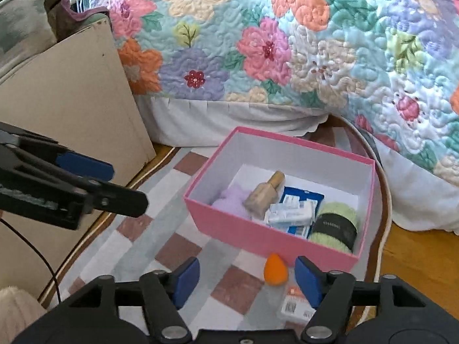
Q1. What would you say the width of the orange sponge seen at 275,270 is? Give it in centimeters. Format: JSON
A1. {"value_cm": 3.8}

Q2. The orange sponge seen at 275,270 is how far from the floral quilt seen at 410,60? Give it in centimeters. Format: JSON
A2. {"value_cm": 37.6}

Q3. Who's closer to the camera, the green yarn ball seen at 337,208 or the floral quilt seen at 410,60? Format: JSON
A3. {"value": "floral quilt"}

